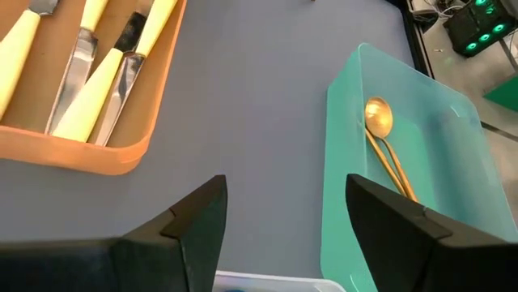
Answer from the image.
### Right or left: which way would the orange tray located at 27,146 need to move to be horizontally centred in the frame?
Right.

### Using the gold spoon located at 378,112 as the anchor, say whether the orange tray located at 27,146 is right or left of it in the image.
Left.

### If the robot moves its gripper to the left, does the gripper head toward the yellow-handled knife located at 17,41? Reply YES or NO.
YES.

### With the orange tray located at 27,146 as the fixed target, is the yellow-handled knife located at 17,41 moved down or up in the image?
Down.

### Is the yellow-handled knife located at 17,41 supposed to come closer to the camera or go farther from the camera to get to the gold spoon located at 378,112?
Farther.

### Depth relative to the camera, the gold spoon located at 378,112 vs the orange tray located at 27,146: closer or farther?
Farther.

